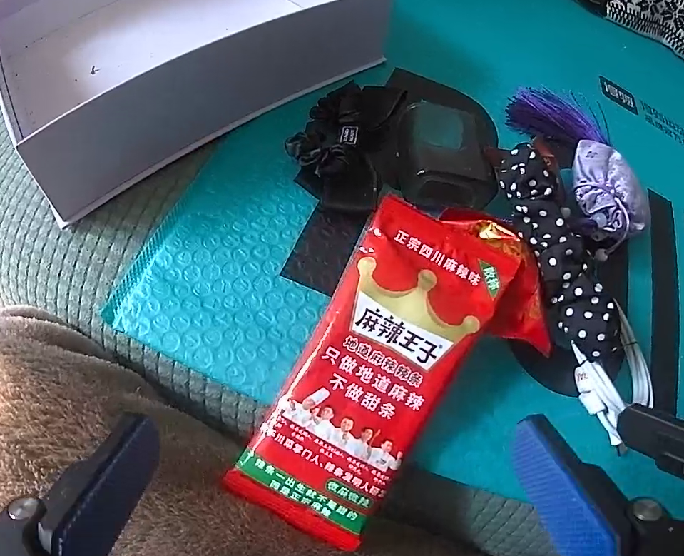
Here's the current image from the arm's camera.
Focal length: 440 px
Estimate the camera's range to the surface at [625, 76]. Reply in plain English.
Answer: The surface at [625, 76] has a depth from the camera of 43.0 cm.
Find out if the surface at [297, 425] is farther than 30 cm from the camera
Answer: No
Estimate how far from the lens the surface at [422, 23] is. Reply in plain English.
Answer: The distance from the camera to the surface at [422, 23] comes out to 40.1 cm.
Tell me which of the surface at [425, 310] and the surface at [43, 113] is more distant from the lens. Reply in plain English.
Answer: Of the surface at [425, 310] and the surface at [43, 113], the one with the larger depth is the surface at [43, 113].
